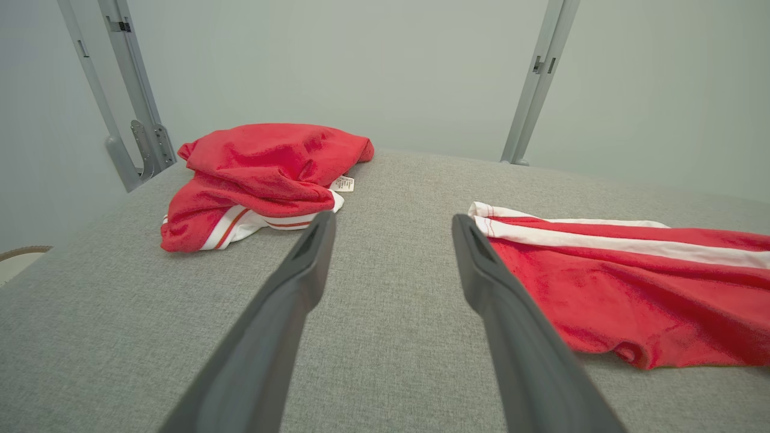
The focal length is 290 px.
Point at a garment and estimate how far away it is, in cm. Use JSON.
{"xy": [279, 176], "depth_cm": 24.3}
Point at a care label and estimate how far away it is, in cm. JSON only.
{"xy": [343, 184], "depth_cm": 34.3}
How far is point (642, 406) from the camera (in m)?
0.175
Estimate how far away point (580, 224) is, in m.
0.286
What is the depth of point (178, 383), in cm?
17.1
